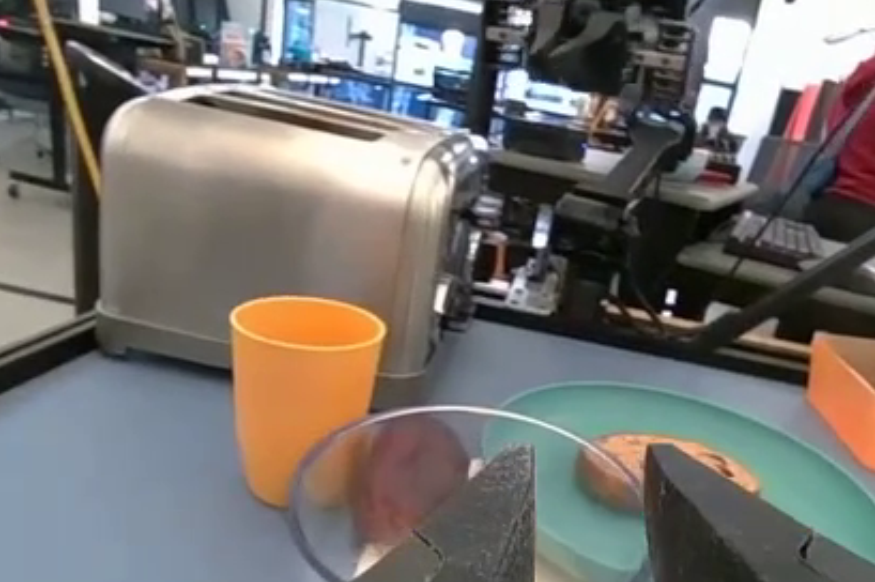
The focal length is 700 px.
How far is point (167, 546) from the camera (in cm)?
34.0
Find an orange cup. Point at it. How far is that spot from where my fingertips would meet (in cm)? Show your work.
Where the fingertips would meet: pixel (606, 476), depth ≈ 11.0 cm
Orange cup: pixel (330, 384), depth ≈ 35.7 cm
Forward = object depth − fingertip depth = 35.7 − 11.0 = 24.7 cm
Right of the fingertips ≈ -11.9 cm
Down from the fingertips ≈ -0.4 cm
Straight-line distance = √(forward² + right² + down²) = √(24.7² + (-11.9)² + (-0.4)²) = 27.4 cm
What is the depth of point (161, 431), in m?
0.435
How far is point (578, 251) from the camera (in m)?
0.754
